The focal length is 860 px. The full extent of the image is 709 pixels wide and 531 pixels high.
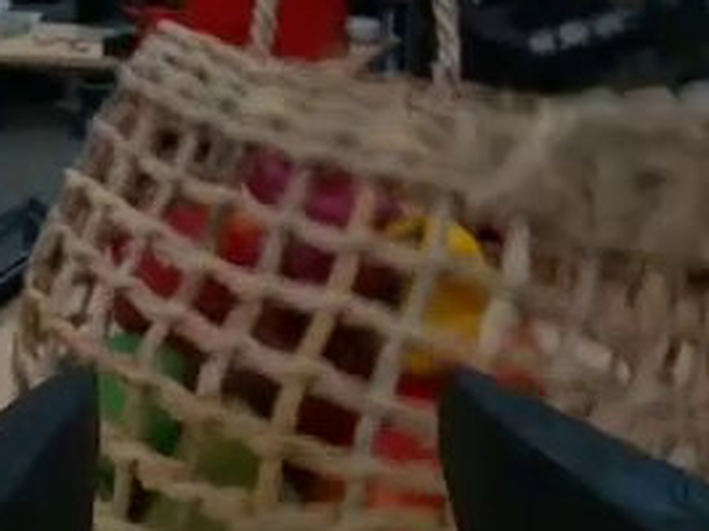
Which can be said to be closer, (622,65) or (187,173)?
(187,173)

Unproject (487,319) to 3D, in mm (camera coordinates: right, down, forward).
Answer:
(34, 14, 238)

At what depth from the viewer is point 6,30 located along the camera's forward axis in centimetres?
268.6

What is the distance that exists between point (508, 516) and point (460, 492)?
0.46 inches

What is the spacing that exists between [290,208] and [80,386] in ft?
0.53

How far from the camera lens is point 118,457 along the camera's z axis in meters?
0.25

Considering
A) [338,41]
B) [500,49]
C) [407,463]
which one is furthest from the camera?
[338,41]

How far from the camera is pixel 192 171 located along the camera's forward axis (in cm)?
27.3

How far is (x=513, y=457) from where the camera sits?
90 mm

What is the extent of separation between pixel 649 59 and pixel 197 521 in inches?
16.80

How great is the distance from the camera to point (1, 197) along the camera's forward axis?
354.2 centimetres

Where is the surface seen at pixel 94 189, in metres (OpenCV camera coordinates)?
(-0.091, -0.027, 0.290)

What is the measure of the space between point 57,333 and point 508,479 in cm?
21.8

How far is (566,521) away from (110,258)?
0.727ft

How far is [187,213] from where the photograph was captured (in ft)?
0.89

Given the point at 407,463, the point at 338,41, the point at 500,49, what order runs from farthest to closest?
the point at 338,41 > the point at 500,49 > the point at 407,463

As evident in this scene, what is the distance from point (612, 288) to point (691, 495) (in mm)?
179

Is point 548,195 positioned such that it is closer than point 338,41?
Yes

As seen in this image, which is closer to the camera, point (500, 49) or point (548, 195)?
point (548, 195)

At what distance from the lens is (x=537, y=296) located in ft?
0.79

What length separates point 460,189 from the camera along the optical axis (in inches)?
9.55

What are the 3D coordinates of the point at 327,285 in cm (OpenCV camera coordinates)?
(-0.8, 0.6, 24.5)

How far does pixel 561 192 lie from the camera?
246mm
